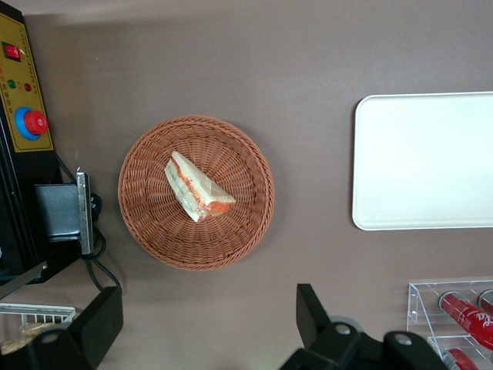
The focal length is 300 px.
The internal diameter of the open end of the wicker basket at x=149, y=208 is 274 millimeters.
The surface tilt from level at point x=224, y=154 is 3°.
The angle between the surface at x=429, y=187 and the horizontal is 0°.
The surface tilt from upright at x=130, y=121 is 90°.
